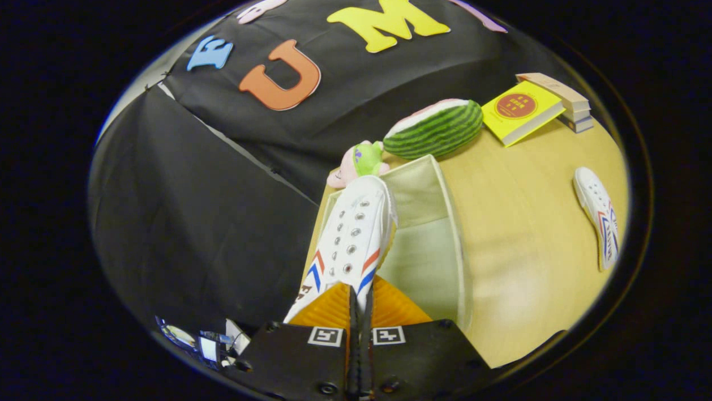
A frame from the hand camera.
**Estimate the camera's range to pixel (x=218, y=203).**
about 22.9 inches

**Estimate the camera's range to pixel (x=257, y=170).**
about 30.4 inches

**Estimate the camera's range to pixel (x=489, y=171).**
about 13.0 inches

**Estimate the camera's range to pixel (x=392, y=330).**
about 2.4 inches

